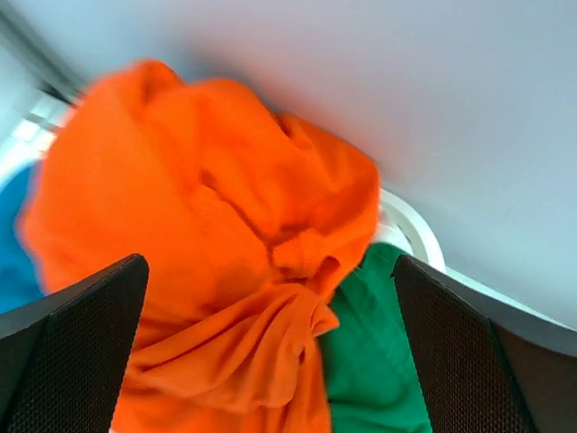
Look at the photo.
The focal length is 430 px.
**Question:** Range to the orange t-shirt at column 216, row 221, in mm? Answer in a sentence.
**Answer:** Seen from the camera, the orange t-shirt at column 216, row 221 lies at a depth of 252 mm.

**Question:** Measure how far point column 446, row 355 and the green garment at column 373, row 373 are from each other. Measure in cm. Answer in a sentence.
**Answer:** The 3D distance between point column 446, row 355 and the green garment at column 373, row 373 comes to 16.6 cm.

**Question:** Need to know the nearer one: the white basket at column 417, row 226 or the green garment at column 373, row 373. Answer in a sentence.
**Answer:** Comparing the white basket at column 417, row 226 and the green garment at column 373, row 373, the smaller distance from the camera belongs to the green garment.

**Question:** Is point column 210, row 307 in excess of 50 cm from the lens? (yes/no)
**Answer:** No.

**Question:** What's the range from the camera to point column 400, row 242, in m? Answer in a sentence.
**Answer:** From where the picture was taken, point column 400, row 242 is about 0.305 m away.

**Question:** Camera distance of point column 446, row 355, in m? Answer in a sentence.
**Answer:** The camera is separated from point column 446, row 355 by 0.107 m.

